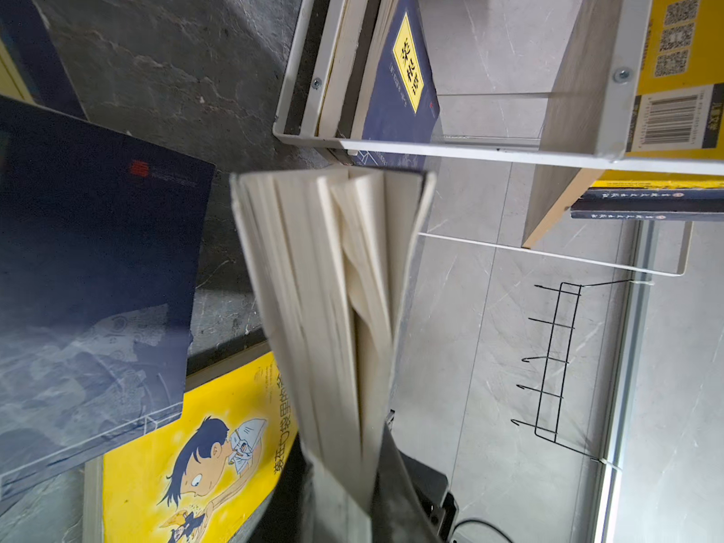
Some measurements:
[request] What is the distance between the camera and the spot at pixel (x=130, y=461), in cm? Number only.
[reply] 14.9
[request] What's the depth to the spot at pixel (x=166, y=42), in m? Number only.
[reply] 0.139
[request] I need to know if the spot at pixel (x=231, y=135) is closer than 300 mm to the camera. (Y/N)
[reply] Y
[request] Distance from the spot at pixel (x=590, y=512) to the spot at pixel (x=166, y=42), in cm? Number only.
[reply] 102.1
